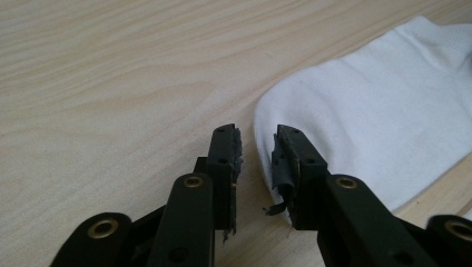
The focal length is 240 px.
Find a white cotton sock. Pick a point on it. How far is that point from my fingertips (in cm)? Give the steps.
Where the fingertips would meet: pixel (256, 149), depth ≈ 11.4 cm
White cotton sock: pixel (377, 104), depth ≈ 13.9 cm
Forward = object depth − fingertip depth = 13.9 − 11.4 = 2.5 cm
Right of the fingertips ≈ 7.2 cm
Down from the fingertips ≈ -2.5 cm
Distance = √(forward² + right² + down²) = √(2.5² + 7.2² + (-2.5)²) = 8.0 cm
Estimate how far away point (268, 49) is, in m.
0.147
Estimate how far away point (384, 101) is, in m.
0.140
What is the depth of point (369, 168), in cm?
12.0
